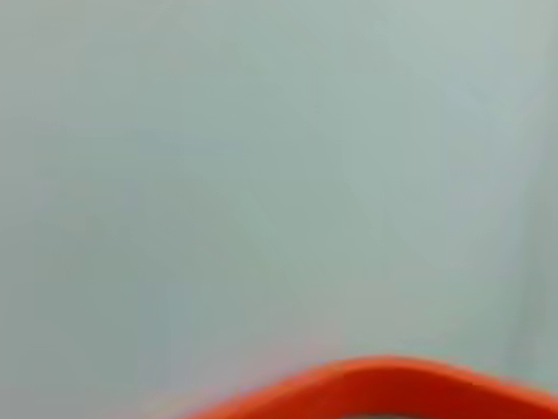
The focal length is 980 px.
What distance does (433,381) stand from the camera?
0.402m

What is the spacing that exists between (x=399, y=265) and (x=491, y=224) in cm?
7.5

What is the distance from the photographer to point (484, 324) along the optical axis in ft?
1.709

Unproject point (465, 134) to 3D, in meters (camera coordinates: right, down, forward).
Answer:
(0.087, -0.035, 0.467)

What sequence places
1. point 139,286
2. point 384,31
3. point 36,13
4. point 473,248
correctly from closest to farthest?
point 36,13, point 139,286, point 384,31, point 473,248

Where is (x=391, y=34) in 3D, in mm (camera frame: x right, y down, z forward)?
(45, -71, 408)

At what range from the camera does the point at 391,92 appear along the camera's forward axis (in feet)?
1.369

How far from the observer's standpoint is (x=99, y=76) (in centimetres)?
30.8

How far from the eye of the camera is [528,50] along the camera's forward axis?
0.488 meters

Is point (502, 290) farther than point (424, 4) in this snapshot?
Yes

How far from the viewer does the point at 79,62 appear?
30.2 cm

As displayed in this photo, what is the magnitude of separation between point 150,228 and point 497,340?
0.863 ft

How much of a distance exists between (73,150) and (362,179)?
0.488ft

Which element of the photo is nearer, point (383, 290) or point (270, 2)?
point (270, 2)

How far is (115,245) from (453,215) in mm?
203

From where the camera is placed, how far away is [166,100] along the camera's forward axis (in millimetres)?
331

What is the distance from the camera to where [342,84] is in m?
0.394

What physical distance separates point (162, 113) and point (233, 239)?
0.062 meters

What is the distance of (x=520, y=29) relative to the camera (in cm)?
47.8

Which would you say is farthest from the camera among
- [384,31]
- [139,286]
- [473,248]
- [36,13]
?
[473,248]

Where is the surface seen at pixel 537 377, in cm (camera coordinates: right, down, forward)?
(15.1, 9.9, 58.1)

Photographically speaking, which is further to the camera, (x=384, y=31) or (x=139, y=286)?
(x=384, y=31)

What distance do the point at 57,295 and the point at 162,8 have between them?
99 millimetres
